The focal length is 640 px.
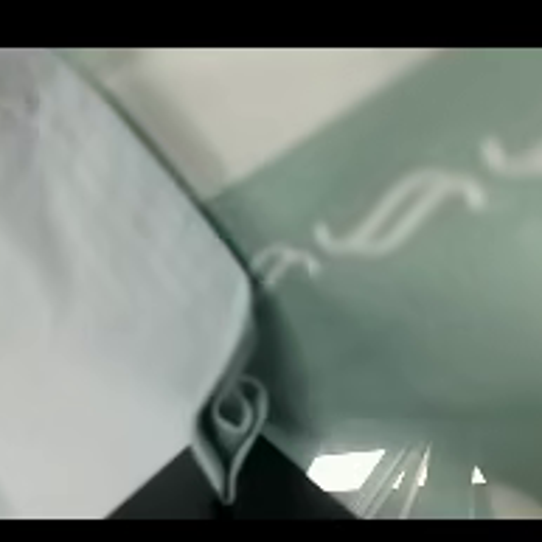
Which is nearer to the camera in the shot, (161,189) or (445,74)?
(445,74)

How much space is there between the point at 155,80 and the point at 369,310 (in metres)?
0.07

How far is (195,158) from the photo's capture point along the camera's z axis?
0.15 meters

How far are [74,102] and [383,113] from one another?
8.5 centimetres

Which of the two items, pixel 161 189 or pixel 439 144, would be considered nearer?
pixel 439 144

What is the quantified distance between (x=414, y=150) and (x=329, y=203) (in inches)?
0.87

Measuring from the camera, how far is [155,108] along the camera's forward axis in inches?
5.95

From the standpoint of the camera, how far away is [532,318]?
12.6cm

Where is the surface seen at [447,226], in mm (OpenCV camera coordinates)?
(33, -8, 126)

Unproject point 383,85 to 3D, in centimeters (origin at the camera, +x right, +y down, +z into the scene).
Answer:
(2.0, -3.3, 12.0)

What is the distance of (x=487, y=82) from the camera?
0.11 m

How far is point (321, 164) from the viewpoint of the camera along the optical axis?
0.440 feet

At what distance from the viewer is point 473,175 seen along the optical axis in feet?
0.39

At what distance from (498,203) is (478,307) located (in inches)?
0.90

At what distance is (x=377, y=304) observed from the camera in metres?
0.14

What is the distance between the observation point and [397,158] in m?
0.12

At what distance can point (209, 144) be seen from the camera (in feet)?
0.48

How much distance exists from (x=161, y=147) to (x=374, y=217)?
0.183 ft

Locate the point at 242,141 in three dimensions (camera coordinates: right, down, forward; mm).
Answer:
(-6, -28, 142)
